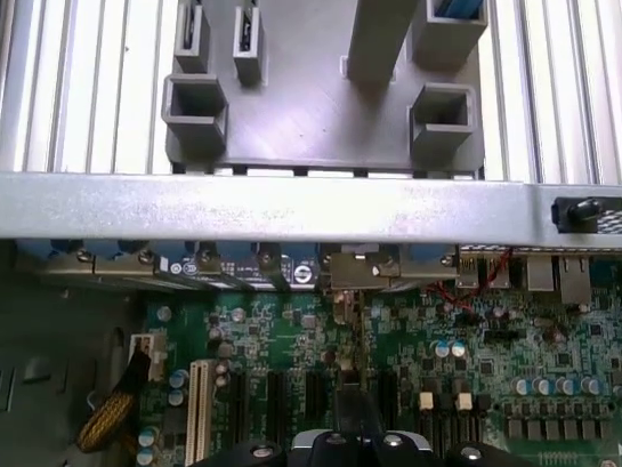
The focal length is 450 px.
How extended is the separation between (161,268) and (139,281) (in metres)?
0.037

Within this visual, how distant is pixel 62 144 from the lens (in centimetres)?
29.0

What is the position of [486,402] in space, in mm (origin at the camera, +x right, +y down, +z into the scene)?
(91, 88, 229)

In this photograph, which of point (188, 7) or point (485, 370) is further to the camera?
point (188, 7)

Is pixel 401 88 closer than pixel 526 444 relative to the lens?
No

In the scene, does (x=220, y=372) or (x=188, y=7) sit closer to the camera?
(x=220, y=372)

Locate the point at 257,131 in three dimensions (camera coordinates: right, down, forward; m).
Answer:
(-0.034, -0.066, 0.292)

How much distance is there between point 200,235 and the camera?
11.0cm

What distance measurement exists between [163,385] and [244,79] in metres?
0.194

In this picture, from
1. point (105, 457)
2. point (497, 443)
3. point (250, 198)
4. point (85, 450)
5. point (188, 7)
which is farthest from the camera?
point (188, 7)

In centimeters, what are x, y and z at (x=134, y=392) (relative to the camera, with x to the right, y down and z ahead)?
(-7.4, 6.7, 18.9)

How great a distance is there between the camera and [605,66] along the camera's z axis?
0.313 meters

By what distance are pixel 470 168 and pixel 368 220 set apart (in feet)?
0.678

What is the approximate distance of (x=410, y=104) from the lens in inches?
11.79

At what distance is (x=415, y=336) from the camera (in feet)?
0.837

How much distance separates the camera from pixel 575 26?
0.320 meters

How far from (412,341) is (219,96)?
0.604 feet

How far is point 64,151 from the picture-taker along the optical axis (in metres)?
0.289

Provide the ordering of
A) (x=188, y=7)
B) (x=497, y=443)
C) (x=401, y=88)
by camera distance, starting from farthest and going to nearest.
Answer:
(x=401, y=88), (x=188, y=7), (x=497, y=443)

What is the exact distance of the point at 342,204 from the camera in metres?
0.112

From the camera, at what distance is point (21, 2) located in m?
0.307

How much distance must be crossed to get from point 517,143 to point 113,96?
27.2 centimetres

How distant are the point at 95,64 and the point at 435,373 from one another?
0.293m
